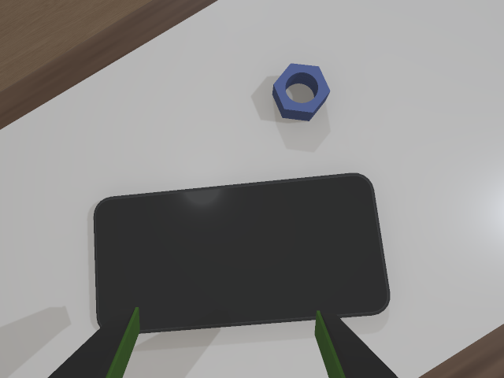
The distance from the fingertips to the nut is 133 mm.
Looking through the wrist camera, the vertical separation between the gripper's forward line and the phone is 3 mm up.
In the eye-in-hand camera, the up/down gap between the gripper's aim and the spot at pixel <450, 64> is 96 mm up.
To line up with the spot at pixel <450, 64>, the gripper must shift right.
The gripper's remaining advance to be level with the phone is 52 mm.
